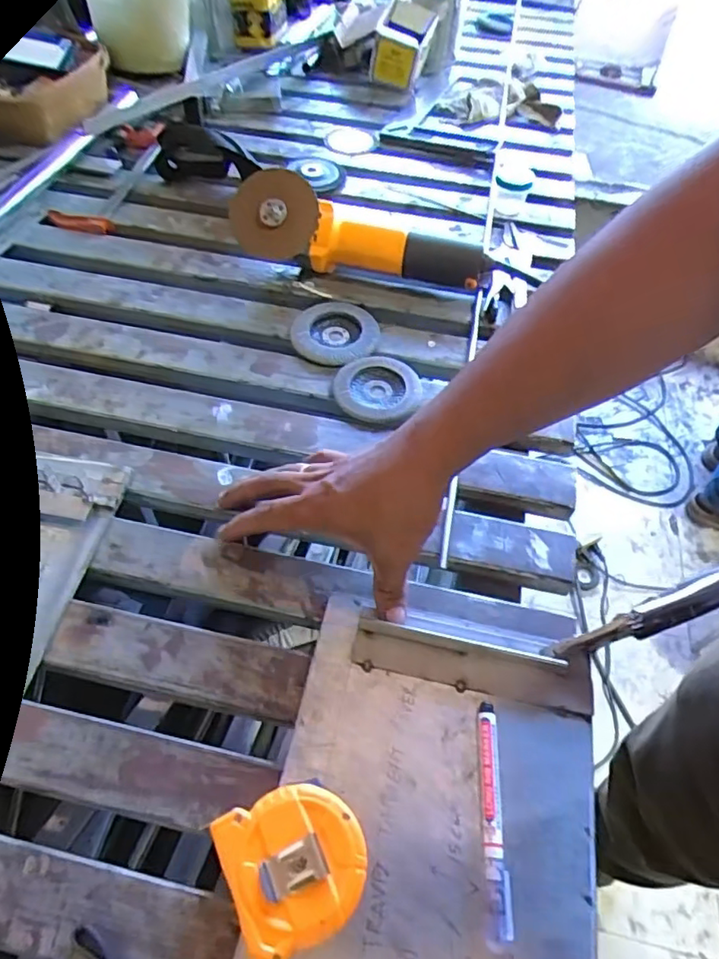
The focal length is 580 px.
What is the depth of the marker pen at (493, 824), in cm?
36.7
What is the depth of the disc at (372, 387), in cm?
58.3
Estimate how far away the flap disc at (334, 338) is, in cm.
62.7
